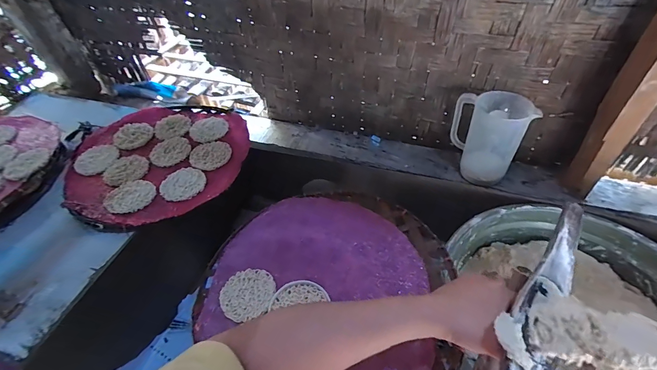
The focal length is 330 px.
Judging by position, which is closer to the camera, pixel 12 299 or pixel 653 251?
pixel 12 299

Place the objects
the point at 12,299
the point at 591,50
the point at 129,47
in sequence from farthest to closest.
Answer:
the point at 129,47
the point at 591,50
the point at 12,299

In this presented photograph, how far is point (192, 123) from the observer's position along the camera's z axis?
74.8cm

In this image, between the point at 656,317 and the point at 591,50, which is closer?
the point at 656,317

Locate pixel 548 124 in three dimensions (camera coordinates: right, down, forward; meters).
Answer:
(0.483, -0.133, 0.733)

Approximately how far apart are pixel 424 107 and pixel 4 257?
867 mm

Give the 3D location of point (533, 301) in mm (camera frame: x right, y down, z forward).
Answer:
(178, 101, 290)

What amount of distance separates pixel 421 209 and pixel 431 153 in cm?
23.0

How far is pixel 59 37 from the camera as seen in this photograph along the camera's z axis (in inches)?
38.67

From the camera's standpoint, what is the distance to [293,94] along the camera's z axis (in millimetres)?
929

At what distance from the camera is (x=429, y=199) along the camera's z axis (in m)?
0.692

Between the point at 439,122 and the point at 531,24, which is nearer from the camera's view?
the point at 531,24

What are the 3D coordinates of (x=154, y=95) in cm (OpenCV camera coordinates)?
(-58.2, -29.8, 111.6)

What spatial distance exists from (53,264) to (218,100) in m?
0.735

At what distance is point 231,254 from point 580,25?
0.712 metres

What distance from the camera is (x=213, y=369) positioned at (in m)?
0.284

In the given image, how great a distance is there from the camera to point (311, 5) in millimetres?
707

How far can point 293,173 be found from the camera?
2.677 feet

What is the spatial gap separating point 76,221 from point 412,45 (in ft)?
2.346

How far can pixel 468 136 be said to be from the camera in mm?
749

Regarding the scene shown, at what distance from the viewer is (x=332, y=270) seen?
0.519 m

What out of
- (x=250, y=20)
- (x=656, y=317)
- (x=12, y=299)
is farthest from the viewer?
(x=250, y=20)

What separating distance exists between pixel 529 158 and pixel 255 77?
2.435 feet
